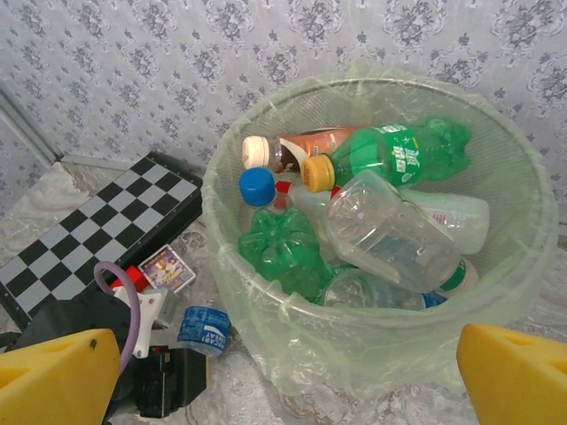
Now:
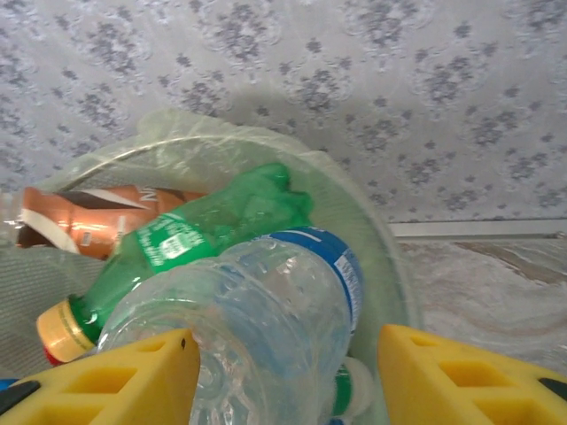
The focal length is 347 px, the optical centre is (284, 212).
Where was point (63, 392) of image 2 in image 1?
on the gripper
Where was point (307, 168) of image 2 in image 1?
[467, 105]
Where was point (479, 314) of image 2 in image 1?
[547, 290]
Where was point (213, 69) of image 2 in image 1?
[380, 47]
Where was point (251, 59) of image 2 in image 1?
[412, 44]
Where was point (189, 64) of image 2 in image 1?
[364, 40]
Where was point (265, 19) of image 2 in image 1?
[435, 14]
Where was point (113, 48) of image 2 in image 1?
[316, 20]
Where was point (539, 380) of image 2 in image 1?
on the gripper
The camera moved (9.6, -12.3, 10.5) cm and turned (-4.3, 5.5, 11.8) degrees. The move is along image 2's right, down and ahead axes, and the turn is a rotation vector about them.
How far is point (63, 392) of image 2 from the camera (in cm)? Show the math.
Same point in image 1: it moves with the camera, so can't triangulate
Depth by eye: about 6.1 cm
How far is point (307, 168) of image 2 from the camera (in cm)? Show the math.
Same point in image 1: (467, 105)
Lens distortion: small
With the camera's turn undone = (467, 105) rotated by (4.3, -5.5, -11.8) degrees = (404, 49)
Shift in y = 49 - 168 = -119 px
Pixels from centre = 49 - 212 = -163 px
Depth = (focal length * move down - pixels from centre * move ahead) / shift = (347 * (-12.3) - (-163) * 10.5) / (-119) = (-4268.1 - (-1711.5)) / (-119) = -2556.6 / (-119) = 21.5 cm
